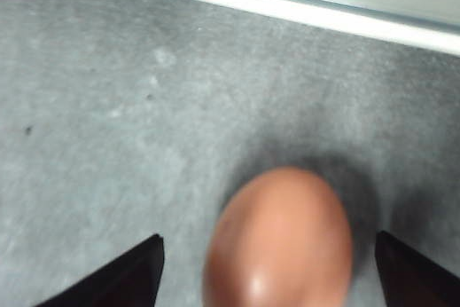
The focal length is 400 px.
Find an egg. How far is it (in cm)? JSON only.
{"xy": [278, 259], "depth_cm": 10.6}
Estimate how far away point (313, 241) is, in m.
0.108
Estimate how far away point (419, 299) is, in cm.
9.3
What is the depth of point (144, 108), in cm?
16.2
